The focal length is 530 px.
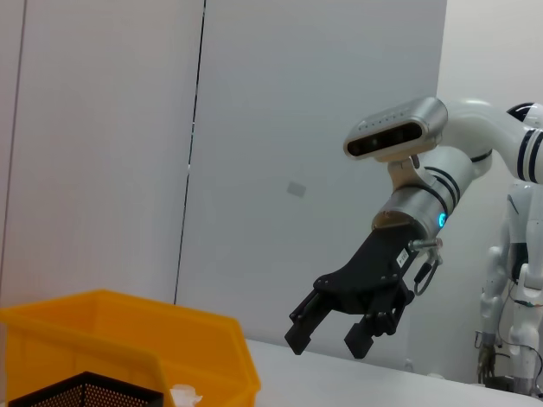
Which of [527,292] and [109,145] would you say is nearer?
[109,145]

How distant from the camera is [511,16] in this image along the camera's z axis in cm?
241.1

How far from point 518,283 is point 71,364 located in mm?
1738

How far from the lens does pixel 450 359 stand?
2.56m

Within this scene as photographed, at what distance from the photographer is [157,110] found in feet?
2.67

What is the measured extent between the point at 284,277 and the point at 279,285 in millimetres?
16

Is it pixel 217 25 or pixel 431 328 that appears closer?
pixel 217 25

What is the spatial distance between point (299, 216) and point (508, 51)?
1985mm

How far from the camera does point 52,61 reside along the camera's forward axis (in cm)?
58.0

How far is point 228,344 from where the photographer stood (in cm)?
54.4

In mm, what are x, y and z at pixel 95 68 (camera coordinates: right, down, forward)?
(-218, -167, 655)

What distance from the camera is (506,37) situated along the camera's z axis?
242.4 centimetres

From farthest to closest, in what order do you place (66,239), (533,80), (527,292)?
(533,80) > (527,292) > (66,239)

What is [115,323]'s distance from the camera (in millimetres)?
598

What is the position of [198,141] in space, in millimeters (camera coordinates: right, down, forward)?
(-130, -111, 933)

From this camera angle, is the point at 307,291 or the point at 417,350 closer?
the point at 307,291

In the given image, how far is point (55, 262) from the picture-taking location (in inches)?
24.39

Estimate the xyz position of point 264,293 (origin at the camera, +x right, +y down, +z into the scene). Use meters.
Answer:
(-0.013, 0.155, 0.902)

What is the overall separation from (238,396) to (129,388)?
0.14 metres

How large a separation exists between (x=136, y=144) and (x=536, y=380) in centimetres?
165.3

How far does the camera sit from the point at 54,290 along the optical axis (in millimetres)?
622

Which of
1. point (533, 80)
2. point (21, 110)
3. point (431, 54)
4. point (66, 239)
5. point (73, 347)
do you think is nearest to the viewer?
point (73, 347)

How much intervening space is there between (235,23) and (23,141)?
1.588 ft
